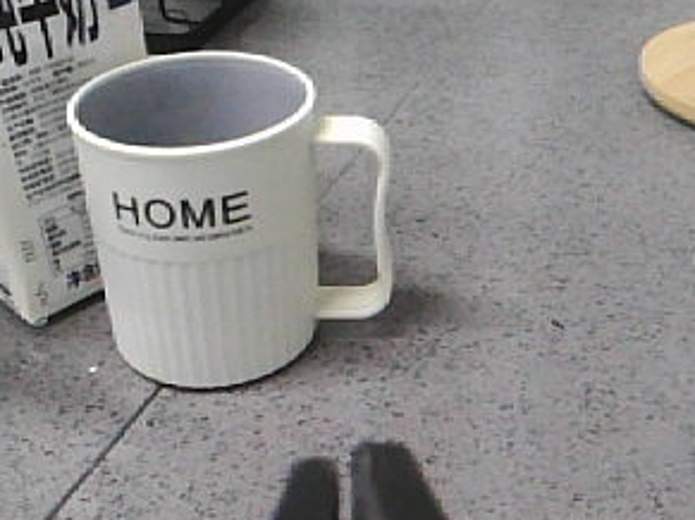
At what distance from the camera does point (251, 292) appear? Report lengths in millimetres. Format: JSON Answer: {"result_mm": 394}
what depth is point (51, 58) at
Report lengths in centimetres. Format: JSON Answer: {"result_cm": 40.5}
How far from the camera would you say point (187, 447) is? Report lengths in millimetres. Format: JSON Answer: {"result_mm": 391}
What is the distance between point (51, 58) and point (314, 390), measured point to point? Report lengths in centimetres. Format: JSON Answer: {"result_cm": 14.7}
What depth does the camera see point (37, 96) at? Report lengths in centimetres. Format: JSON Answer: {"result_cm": 40.8}
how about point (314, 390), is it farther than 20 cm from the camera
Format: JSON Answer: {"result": true}
